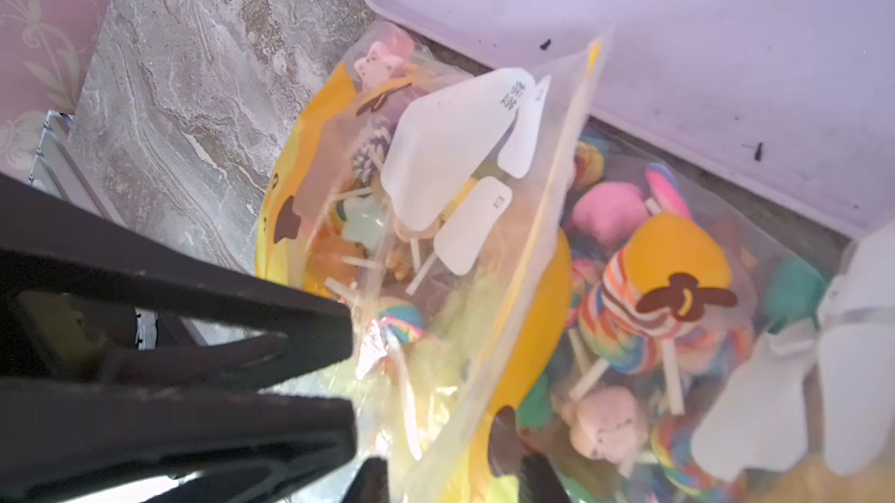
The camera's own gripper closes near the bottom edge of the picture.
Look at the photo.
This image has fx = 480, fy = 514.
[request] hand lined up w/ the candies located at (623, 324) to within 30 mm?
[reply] no
